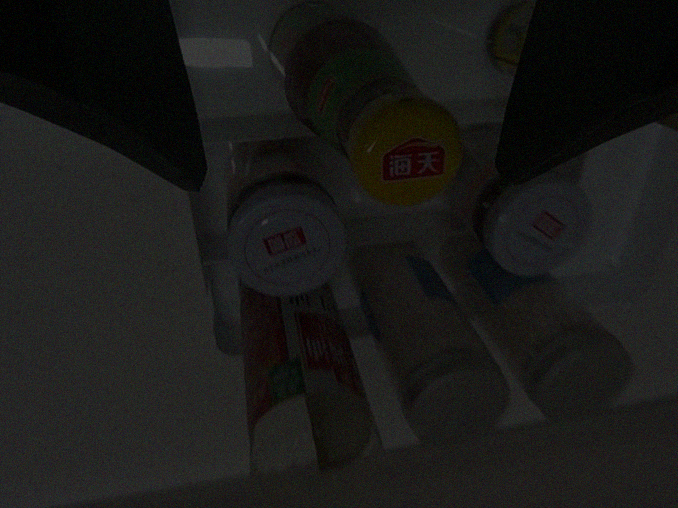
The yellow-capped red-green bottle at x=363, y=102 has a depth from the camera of 16.1 cm.
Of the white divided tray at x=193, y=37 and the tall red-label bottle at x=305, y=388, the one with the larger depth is the white divided tray.
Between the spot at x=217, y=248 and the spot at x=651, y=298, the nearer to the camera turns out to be the spot at x=217, y=248.
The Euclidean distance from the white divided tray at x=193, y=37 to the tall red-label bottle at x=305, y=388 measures 20.5 cm.
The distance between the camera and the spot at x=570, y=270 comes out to 44.4 cm.
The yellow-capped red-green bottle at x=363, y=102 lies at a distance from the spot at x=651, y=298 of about 44.8 cm.
